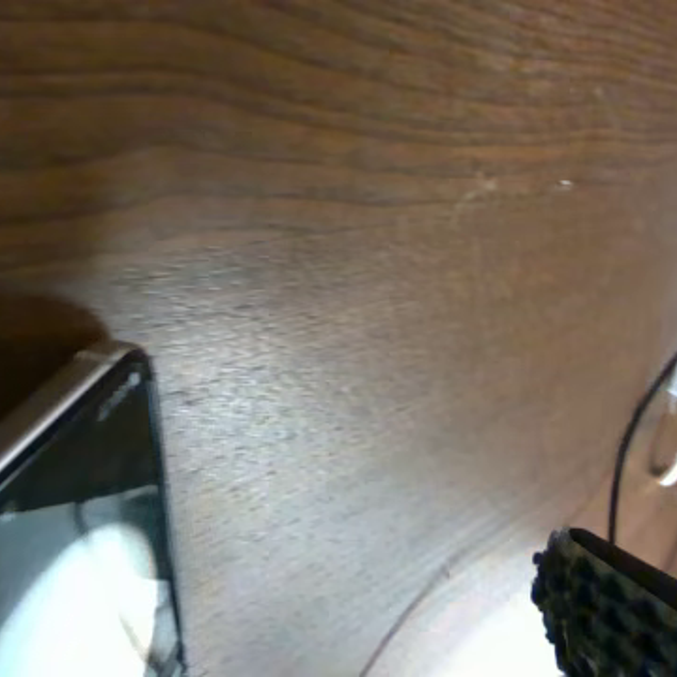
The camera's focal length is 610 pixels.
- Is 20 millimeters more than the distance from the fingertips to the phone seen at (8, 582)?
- No.
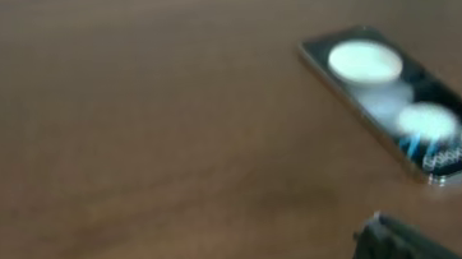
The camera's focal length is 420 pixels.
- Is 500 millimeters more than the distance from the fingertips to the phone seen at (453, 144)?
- Yes.
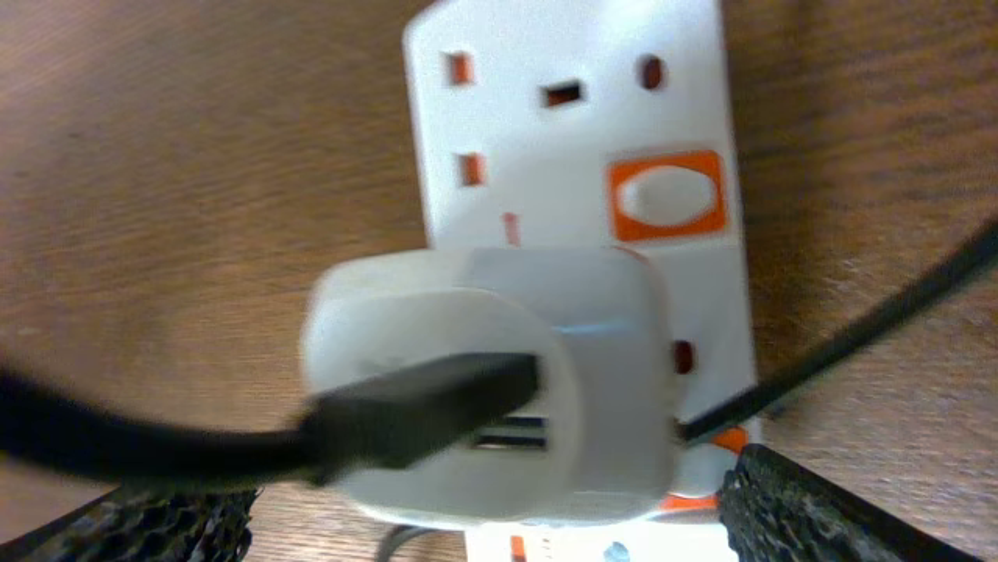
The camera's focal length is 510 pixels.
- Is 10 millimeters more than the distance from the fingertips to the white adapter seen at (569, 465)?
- No.
